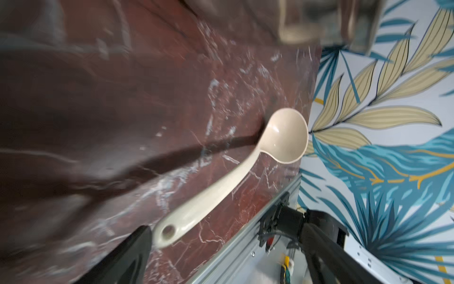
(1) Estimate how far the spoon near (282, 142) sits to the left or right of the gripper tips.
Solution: It's 10.3 cm to the right.
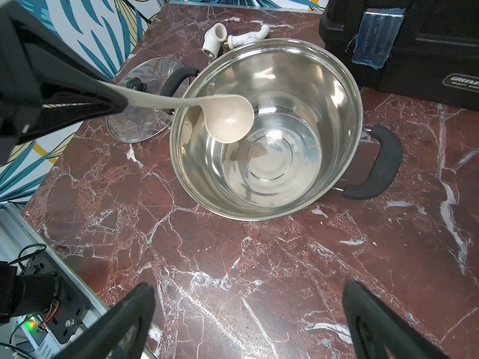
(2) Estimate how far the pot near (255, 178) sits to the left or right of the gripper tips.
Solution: It's 1.6 cm to the right.
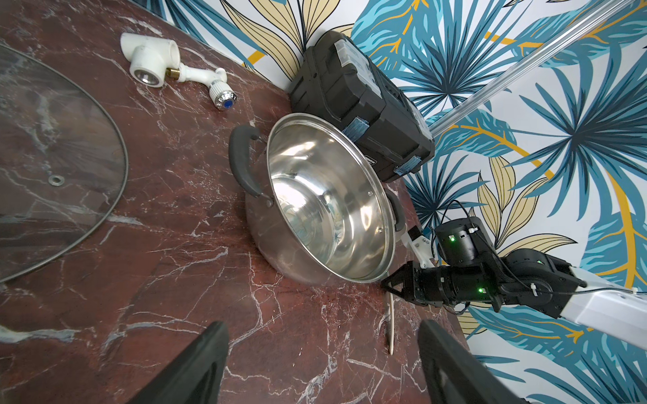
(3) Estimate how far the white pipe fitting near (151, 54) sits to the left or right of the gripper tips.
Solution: It's 23.1 cm to the left.
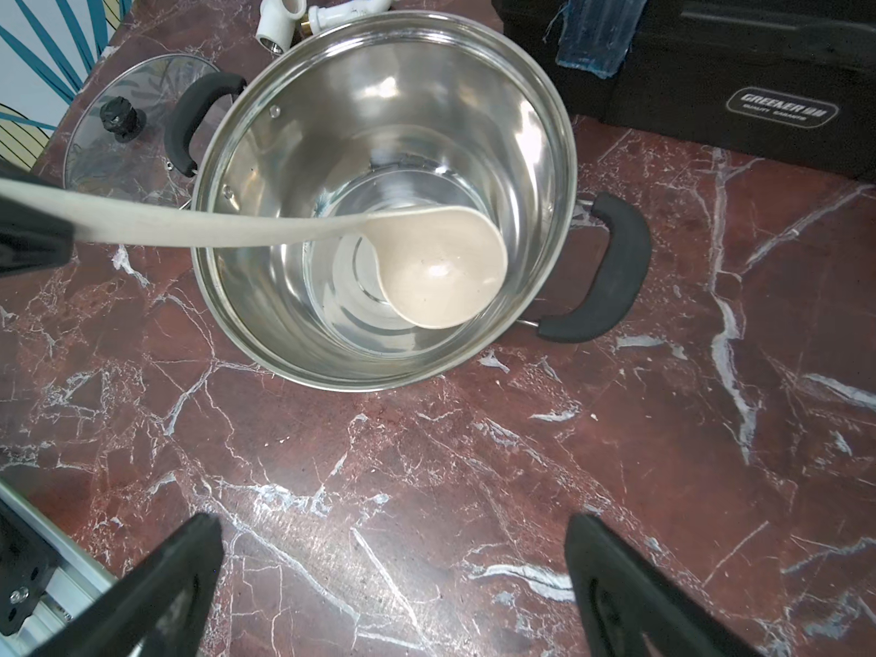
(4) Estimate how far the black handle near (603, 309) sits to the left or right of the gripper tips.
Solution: It's 10.9 cm to the right.
